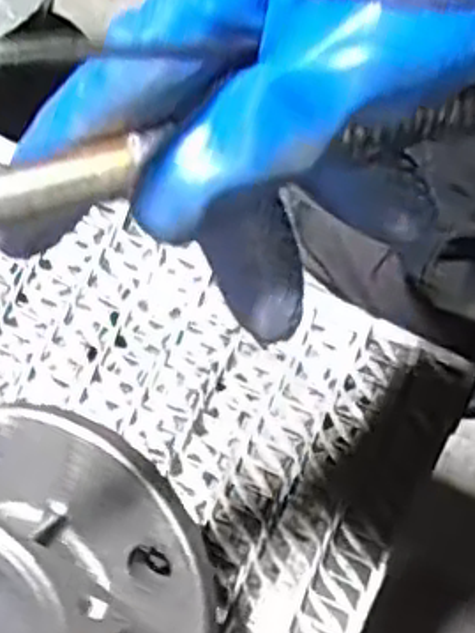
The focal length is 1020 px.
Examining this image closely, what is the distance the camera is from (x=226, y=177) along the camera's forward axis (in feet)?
0.764

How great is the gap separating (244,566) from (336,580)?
1.72 inches

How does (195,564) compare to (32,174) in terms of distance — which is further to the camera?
(195,564)

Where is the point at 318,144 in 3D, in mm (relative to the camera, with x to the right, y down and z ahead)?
(18, -38, 229)

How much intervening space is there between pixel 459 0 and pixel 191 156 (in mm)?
66

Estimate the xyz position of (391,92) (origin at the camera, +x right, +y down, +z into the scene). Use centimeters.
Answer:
(3.3, -4.8, 22.2)

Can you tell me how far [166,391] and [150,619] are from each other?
0.140 meters

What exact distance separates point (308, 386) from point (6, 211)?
0.982 feet

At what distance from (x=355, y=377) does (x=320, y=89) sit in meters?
0.311

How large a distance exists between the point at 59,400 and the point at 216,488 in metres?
0.090

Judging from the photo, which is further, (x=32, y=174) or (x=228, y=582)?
(x=228, y=582)

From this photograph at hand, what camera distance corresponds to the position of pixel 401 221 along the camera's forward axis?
10.60 inches

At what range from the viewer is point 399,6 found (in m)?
0.217

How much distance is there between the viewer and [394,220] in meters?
0.269

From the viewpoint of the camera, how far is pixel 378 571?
48.3cm

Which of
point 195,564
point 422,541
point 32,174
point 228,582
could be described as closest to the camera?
point 32,174

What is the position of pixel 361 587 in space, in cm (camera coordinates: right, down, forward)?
(5.8, 12.7, 48.3)

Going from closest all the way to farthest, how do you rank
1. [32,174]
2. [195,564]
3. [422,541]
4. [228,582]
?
[32,174], [195,564], [228,582], [422,541]

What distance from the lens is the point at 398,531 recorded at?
710 mm

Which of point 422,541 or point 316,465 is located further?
point 422,541

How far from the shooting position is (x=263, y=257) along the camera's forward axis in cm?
27.5

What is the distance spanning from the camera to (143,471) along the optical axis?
0.399m

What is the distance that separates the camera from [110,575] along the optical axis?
0.403 m
